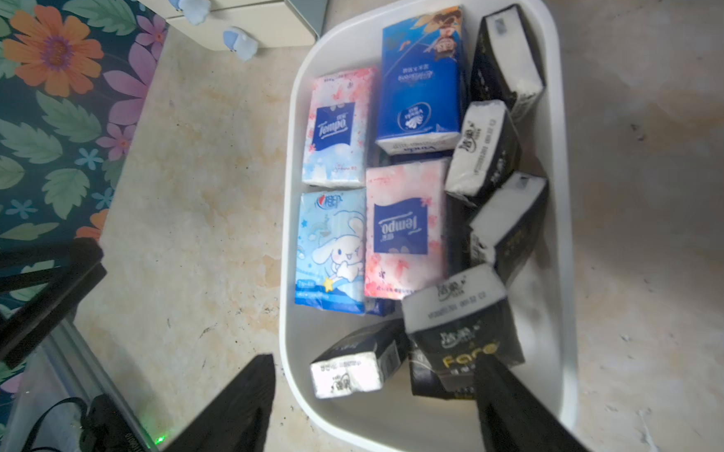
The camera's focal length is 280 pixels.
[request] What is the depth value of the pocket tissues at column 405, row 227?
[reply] It's 15.4 centimetres away.
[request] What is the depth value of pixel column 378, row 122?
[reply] It's 17.0 centimetres away.
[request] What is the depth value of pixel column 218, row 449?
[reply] It's 6.5 centimetres away.
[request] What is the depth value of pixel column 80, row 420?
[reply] It's 36.3 centimetres away.
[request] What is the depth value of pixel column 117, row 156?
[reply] It's 45.0 centimetres away.
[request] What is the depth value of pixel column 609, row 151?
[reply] It's 16.8 centimetres away.
